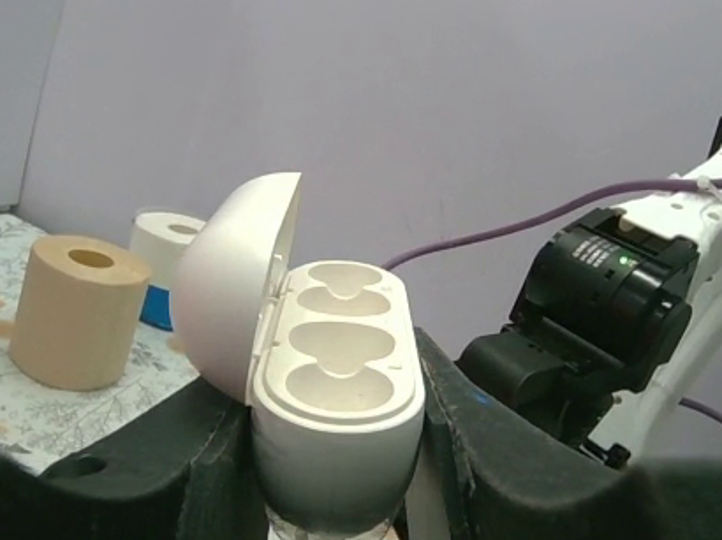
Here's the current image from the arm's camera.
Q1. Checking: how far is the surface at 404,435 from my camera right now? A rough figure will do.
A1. I'd estimate 9 cm.

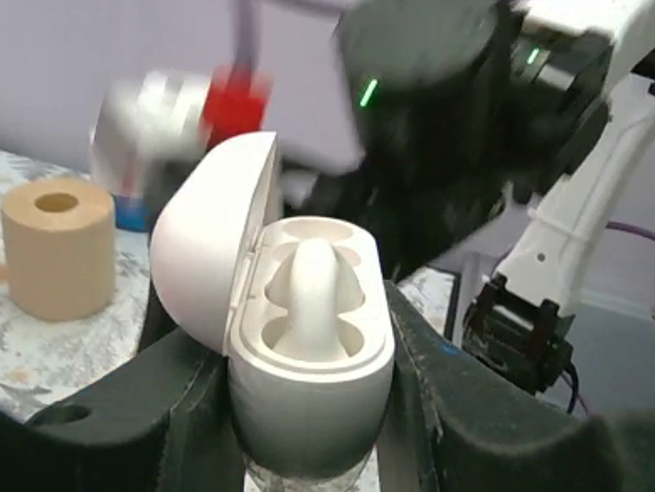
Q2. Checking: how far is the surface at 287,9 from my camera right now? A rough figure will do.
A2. I'd estimate 78 cm.

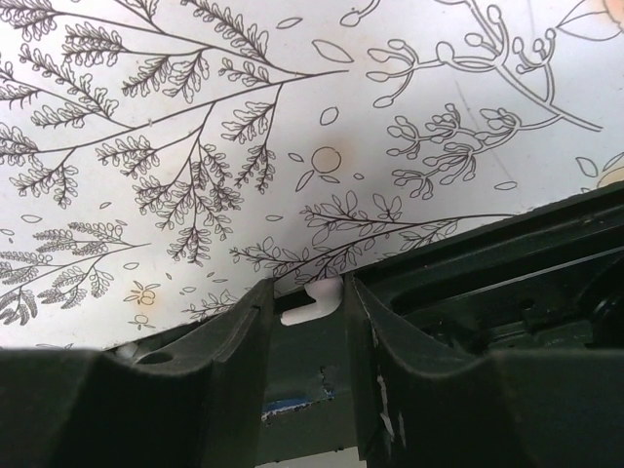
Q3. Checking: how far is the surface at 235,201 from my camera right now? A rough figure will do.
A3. I'd estimate 13 cm.

